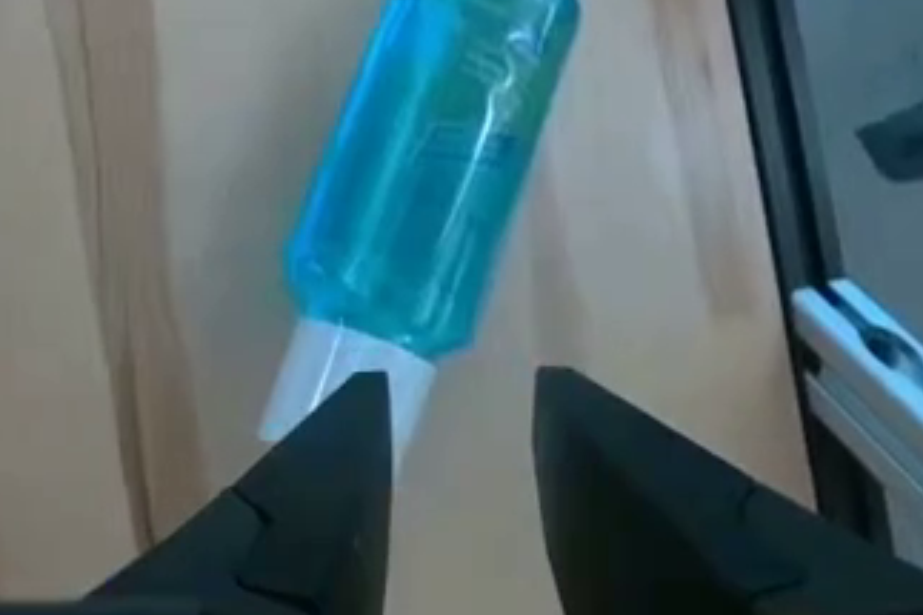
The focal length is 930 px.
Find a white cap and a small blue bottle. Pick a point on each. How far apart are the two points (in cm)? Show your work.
White cap: pixel (332, 353), depth ≈ 13.6 cm
Small blue bottle: pixel (427, 161), depth ≈ 14.1 cm
Gap across the image ≈ 3.2 cm
Depth gap = 14.1 − 13.6 = 0.5 cm
Straight-line distance = √(gap across the image² + depth gap²) = √(3.2² + 0.5²) = 3.2 cm
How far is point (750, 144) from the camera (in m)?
0.196
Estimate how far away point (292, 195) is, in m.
0.151
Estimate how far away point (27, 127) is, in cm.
13.4
